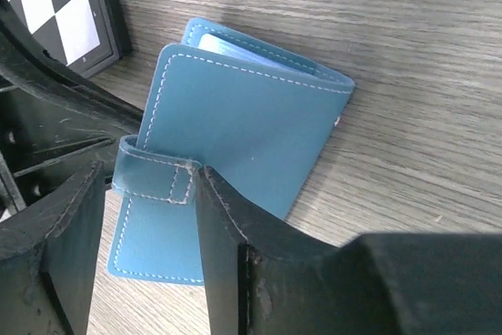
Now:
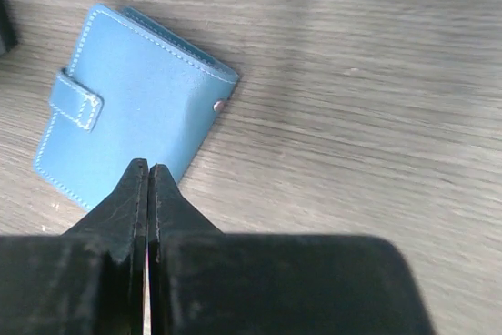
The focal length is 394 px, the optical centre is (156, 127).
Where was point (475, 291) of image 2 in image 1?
out of view
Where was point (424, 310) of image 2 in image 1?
on the gripper
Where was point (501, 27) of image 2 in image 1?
out of view
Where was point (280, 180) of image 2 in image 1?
hidden
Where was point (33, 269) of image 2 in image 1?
on the gripper
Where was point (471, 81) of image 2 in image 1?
out of view
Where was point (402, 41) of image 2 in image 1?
out of view
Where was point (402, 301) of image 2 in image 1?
on the gripper
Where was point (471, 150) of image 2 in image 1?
out of view
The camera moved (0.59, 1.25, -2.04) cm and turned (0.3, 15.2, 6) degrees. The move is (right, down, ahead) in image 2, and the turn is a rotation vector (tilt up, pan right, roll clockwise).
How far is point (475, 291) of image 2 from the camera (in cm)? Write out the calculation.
Match in image 1: out of view, so can't triangulate
Estimated depth ≈ 16.0 cm
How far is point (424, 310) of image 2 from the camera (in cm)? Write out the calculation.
Match in image 1: it moves with the camera, so can't triangulate
Estimated depth ≈ 3.1 cm
